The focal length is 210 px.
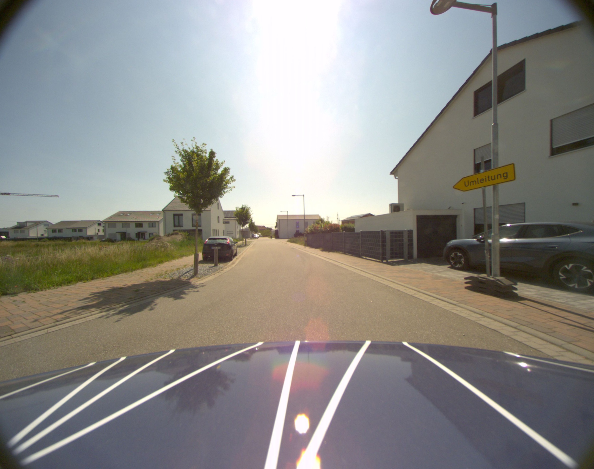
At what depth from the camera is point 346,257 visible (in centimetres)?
1287

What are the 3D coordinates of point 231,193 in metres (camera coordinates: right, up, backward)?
(-3.18, 2.06, -9.89)

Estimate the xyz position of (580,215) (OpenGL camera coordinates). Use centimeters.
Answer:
(918, 70, -678)

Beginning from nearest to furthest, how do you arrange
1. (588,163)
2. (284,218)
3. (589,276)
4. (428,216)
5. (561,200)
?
(589,276) → (588,163) → (561,200) → (428,216) → (284,218)

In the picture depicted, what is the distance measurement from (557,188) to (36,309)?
16.0 m

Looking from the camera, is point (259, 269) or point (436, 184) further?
point (436, 184)

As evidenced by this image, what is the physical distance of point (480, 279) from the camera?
6316 mm

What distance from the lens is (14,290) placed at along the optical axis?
19.2ft

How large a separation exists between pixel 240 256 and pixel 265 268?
646 cm

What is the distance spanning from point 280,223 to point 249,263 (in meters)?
54.4

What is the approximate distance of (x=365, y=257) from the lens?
441 inches

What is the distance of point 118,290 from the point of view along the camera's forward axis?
6.67 m

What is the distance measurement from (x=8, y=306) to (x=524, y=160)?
17052 millimetres

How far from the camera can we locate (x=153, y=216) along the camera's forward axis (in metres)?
60.9

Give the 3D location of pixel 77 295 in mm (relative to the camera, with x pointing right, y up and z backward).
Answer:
(-6461, -1727, -6108)

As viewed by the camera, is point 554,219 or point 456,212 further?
point 456,212

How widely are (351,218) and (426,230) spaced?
69211 millimetres

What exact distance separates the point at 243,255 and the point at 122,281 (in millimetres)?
8992

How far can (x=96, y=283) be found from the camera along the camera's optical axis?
738 cm

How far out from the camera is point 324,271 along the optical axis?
8.95 metres

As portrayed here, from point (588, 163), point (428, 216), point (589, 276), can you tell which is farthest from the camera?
point (428, 216)

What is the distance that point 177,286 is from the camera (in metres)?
7.11
